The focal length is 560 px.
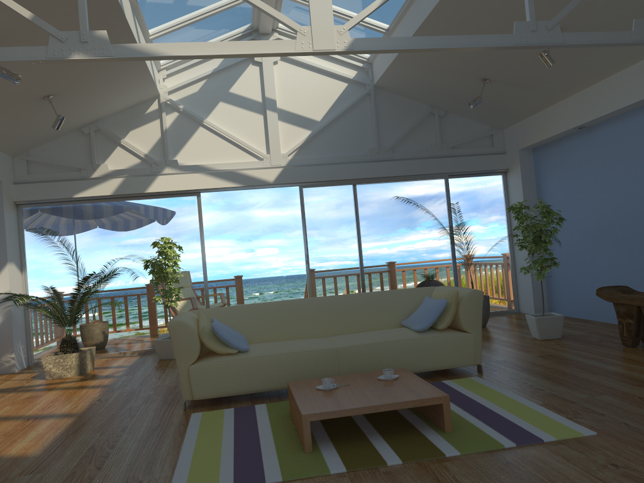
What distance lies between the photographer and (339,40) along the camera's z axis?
11.1 feet

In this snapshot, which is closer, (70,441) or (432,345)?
(70,441)

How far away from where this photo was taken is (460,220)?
7.70m

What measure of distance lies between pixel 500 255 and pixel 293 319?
4.10 meters

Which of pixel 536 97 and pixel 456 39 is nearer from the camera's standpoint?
pixel 456 39

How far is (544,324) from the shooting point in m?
5.47

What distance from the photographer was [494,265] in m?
7.75

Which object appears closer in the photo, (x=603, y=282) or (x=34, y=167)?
(x=603, y=282)

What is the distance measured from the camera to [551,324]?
18.0 ft

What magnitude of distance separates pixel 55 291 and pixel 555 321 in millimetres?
5361

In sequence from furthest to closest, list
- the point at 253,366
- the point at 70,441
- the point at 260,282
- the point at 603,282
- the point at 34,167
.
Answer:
the point at 260,282, the point at 34,167, the point at 603,282, the point at 253,366, the point at 70,441

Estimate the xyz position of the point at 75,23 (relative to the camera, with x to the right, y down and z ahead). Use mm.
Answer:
(-2034, -1800, 4607)

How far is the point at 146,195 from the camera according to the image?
699 centimetres

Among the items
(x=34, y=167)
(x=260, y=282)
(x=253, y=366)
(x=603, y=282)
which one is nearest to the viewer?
(x=253, y=366)

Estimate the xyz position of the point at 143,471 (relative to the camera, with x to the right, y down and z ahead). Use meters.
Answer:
(-0.91, 1.17, 2.84)

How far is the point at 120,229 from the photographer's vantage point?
23.0ft

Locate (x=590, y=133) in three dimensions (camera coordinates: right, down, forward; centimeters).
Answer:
(301, -121, 624)

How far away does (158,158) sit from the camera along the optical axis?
23.3 feet

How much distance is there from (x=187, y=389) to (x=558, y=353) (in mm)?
3106

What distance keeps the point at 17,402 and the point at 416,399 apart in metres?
3.63

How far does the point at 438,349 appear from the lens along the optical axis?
4252mm

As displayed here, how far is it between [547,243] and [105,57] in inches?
168

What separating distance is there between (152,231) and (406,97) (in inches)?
150
